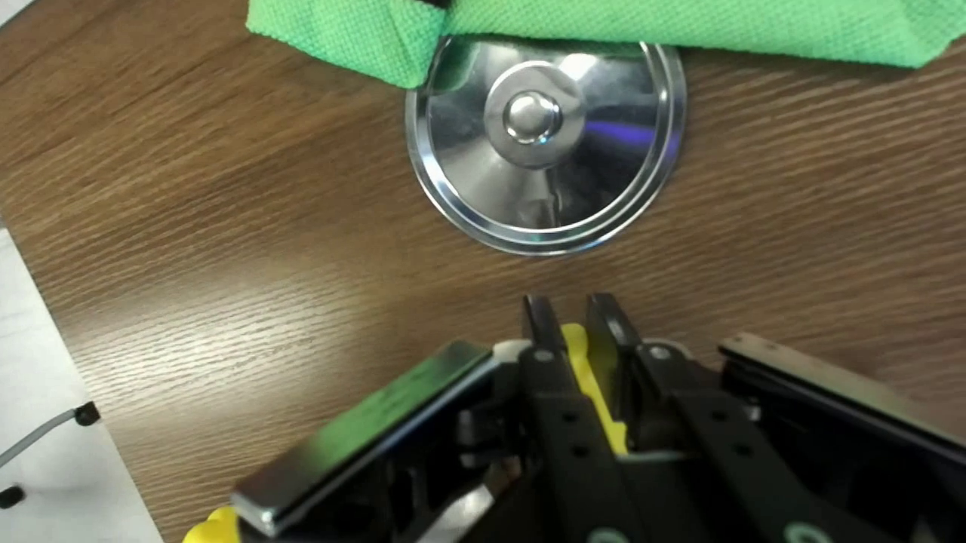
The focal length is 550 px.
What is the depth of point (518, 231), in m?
0.203
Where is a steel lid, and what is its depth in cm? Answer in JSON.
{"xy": [539, 192], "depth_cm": 19.7}
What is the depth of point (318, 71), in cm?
21.4
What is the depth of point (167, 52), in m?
0.232
